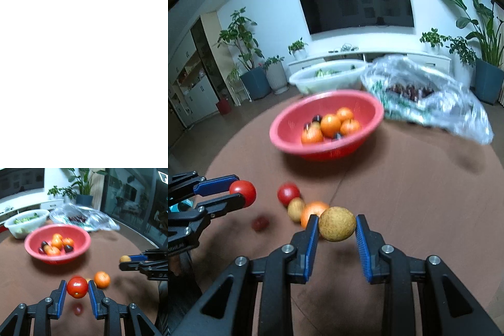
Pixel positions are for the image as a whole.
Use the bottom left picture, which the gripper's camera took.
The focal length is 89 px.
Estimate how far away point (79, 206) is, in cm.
38.5
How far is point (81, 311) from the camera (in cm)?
16.3
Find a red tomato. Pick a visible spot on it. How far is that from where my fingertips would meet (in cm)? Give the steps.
Where the fingertips would meet: at (77, 283), depth ≈ 13.1 cm
Red tomato: at (77, 289), depth ≈ 11.1 cm
Forward = object depth − fingertip depth = 11.1 − 13.1 = -2.0 cm
Right of the fingertips ≈ 0.1 cm
Down from the fingertips ≈ 0.3 cm
Distance = √(forward² + right² + down²) = √((-2.0)² + 0.1² + 0.3²) = 2.0 cm
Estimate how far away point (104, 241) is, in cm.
36.1
